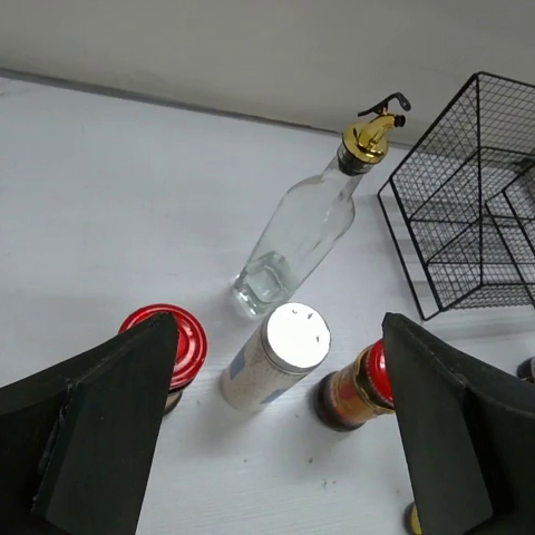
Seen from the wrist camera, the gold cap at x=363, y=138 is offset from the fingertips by five centimetres right.
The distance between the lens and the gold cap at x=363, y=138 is thirty-one centimetres.
